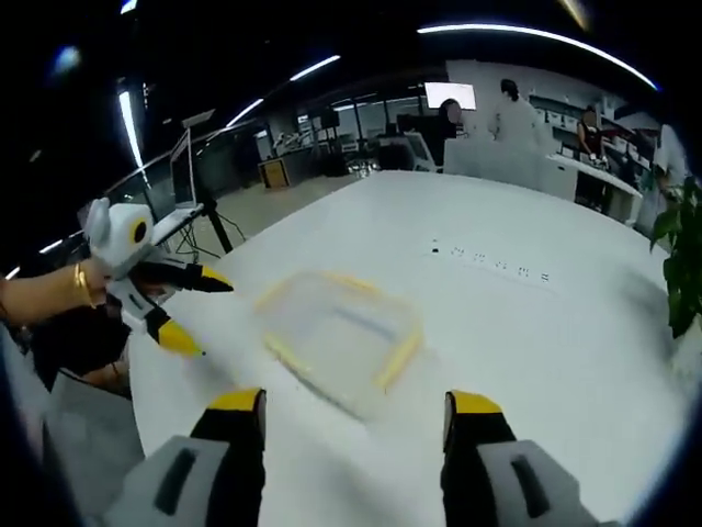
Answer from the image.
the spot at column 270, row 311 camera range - 35.3 centimeters
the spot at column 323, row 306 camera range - 33.9 centimeters
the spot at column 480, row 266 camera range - 34.0 centimeters
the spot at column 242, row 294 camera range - 40.4 centimeters
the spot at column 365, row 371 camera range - 24.2 centimeters
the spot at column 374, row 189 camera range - 76.6 centimeters
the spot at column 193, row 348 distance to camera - 17.5 centimeters
